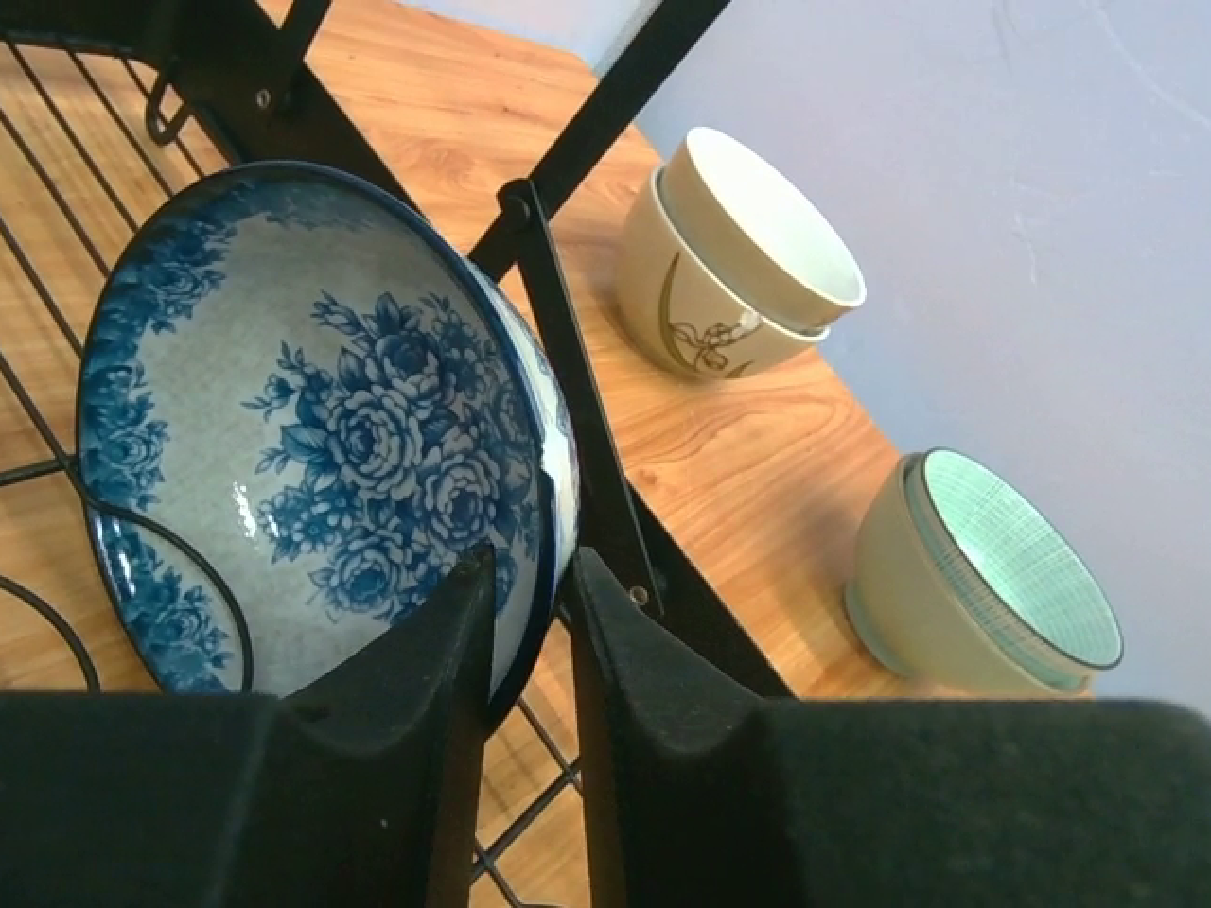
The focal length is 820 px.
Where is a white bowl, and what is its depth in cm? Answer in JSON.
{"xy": [695, 330], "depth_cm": 37.8}
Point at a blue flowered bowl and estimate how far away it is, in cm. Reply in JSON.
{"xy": [322, 426], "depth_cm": 18.7}
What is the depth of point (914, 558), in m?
0.328
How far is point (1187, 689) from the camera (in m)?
0.507
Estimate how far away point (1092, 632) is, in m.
0.347
